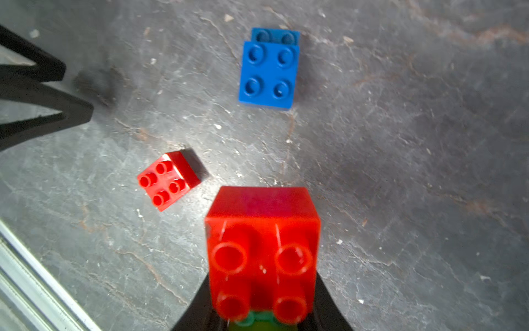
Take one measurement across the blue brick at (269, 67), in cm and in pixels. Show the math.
Real span: about 3.1 cm
Edge pixels: (241, 64), (297, 70)
Apparent span = sqrt((297 - 241)^2 + (70 - 64)^2) = 56 px
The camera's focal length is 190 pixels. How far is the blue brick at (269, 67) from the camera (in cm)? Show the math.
Depth = focal length * real span / apparent span = 190 * 3.1 / 56 = 10.5 cm
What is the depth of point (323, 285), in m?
0.073
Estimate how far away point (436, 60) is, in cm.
13.0
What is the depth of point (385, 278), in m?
0.152
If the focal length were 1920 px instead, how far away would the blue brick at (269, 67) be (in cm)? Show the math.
Depth = focal length * real span / apparent span = 1920 * 3.1 / 56 = 106.3 cm
